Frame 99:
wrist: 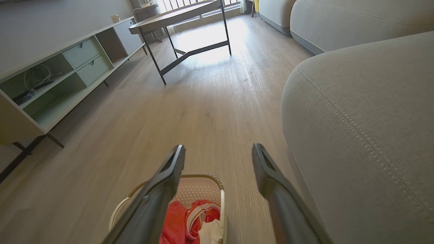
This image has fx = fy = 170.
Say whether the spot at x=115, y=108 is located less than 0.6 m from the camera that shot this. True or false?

false

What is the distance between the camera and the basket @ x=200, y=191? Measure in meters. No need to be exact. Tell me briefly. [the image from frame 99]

The scene depth at the basket @ x=200, y=191 is 0.5 m.

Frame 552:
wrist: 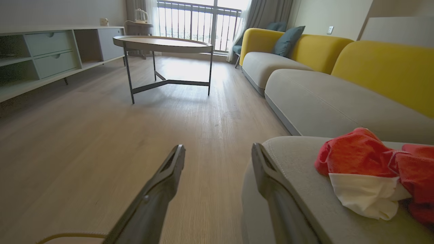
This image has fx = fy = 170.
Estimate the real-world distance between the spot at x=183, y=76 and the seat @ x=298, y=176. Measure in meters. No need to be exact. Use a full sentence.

A string stretched from the spot at x=183, y=76 to the seat @ x=298, y=176 would measure 2.1 m.

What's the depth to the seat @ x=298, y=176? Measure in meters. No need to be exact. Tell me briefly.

The seat @ x=298, y=176 is at a depth of 0.3 m.

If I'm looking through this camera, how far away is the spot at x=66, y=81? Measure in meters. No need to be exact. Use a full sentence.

The spot at x=66, y=81 appears at a camera distance of 1.6 m.

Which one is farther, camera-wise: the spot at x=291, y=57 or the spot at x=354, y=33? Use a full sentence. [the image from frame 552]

Out of the spot at x=291, y=57 and the spot at x=354, y=33, the one further from the camera is the spot at x=291, y=57.

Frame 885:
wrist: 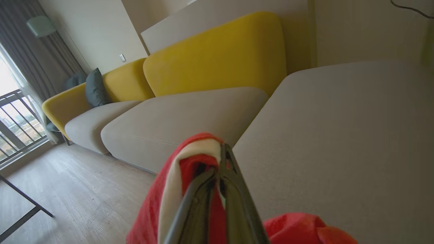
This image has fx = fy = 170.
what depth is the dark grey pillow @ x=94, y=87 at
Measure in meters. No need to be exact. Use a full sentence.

Along the camera's viewing axis, the dark grey pillow @ x=94, y=87 is 1.9 m out.

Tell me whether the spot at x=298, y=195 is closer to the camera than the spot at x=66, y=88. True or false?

true

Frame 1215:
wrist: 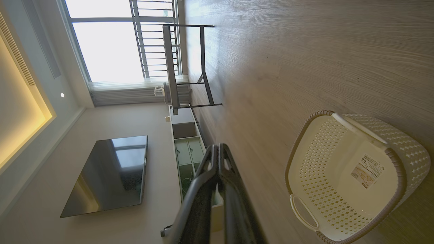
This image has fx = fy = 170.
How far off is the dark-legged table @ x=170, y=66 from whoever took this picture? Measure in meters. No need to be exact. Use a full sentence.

From the lens, the dark-legged table @ x=170, y=66 is about 1.3 m away.

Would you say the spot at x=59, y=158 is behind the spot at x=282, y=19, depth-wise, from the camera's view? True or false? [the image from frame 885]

true

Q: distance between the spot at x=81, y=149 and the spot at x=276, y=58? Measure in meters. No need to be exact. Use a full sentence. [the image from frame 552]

Going straight from the spot at x=81, y=149 to the spot at x=276, y=58 covers 2.0 m.

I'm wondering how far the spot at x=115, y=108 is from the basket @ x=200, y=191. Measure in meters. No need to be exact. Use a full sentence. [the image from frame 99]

As the crow flies, the basket @ x=200, y=191 to the spot at x=115, y=108 is 1.3 m.

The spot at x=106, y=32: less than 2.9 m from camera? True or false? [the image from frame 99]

true

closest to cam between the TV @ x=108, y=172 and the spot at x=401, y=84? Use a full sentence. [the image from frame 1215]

Of the TV @ x=108, y=172 and the spot at x=401, y=84, the lower depth value goes to the spot at x=401, y=84.

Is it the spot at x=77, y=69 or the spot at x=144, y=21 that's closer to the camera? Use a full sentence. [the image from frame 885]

Between the spot at x=77, y=69 and the spot at x=144, y=21, the one more in the foreground is the spot at x=144, y=21.

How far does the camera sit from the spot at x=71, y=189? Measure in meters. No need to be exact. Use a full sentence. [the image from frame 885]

In camera coordinates, the spot at x=71, y=189 has a depth of 1.3 m.

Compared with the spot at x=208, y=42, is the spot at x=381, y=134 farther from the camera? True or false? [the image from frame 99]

false

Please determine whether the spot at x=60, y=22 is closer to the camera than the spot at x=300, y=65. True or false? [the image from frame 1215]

false

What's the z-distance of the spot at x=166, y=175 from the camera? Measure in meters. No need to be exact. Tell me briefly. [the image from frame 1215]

The spot at x=166, y=175 sits 2.0 m from the camera.

